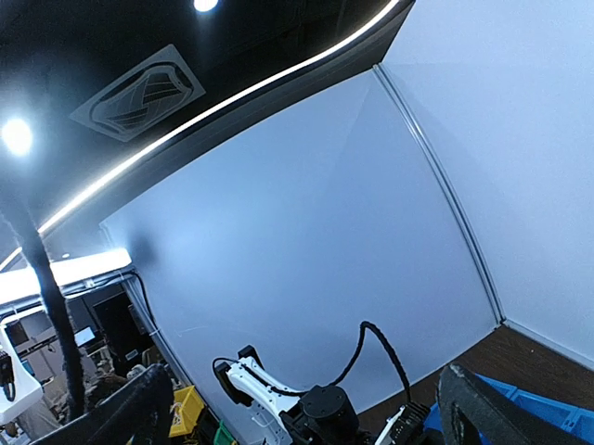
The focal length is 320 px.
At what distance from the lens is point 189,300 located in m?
0.90

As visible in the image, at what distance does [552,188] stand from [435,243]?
0.46 metres

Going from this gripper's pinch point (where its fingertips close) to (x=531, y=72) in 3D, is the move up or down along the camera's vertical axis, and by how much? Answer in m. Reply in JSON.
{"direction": "up", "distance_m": 0.306}

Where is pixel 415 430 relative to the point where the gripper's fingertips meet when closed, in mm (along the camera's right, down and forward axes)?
(122, 173, 181)

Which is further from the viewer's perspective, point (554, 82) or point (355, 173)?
point (355, 173)

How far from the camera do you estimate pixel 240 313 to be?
89.9 centimetres

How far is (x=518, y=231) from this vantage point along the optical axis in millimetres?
657

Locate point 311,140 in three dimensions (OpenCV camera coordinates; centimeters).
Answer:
(2.9, -23.5, 90.5)

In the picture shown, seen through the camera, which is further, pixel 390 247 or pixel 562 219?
pixel 390 247

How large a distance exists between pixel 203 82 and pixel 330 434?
104.54 inches

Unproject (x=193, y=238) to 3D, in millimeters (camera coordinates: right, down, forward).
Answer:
(-319, 54, 896)

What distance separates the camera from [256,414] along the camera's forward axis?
611mm

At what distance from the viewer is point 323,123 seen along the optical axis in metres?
0.91

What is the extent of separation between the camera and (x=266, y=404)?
464mm

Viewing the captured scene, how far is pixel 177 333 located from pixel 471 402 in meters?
0.98

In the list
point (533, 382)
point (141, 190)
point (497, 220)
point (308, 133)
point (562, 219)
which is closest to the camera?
point (562, 219)

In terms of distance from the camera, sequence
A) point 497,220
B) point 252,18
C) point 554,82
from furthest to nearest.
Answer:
point 252,18 > point 497,220 > point 554,82

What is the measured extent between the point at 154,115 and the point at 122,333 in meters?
2.04

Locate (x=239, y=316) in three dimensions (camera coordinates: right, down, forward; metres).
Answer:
(-0.183, 0.286, 0.898)

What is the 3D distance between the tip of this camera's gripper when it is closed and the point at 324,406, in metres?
0.30

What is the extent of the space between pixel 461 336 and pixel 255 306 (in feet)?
2.25

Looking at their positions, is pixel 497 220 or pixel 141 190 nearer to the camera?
pixel 497 220

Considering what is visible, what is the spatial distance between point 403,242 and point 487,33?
62.6cm

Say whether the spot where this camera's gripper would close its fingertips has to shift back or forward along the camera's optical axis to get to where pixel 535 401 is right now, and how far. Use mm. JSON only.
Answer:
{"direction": "forward", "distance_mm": 326}

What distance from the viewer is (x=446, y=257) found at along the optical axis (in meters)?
0.92

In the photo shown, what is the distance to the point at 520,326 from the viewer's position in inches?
31.17

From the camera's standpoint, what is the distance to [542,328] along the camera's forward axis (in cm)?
68.4
